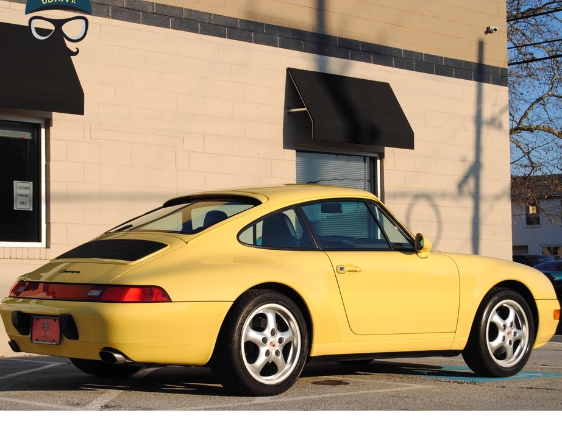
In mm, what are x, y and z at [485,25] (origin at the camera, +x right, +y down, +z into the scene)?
(3696, -3338, 16197)

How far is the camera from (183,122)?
1233cm

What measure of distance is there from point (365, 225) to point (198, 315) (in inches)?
72.9

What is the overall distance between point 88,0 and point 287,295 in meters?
7.08

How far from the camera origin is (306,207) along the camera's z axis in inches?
259

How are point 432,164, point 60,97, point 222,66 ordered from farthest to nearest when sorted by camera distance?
point 432,164 → point 222,66 → point 60,97

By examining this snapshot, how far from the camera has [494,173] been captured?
1619 cm

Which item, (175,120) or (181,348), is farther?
(175,120)

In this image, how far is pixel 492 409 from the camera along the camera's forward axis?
5.30 metres

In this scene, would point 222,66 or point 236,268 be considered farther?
point 222,66

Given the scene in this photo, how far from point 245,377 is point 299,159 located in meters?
8.24

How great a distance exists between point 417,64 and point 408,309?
30.4ft

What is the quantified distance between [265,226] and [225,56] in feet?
23.0

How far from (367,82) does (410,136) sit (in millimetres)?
1120

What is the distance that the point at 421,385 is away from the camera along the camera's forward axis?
6511mm

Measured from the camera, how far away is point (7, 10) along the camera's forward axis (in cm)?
1104

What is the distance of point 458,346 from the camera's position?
22.9 ft

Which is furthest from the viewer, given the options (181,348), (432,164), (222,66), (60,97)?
(432,164)

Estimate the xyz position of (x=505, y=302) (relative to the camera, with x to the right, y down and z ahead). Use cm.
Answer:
(180, 74, 722)

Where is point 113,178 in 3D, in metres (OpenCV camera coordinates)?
(-2.17, -0.41, 11.64)

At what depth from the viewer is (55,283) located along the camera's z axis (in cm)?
591

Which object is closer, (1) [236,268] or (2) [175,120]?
(1) [236,268]

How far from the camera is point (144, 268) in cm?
563
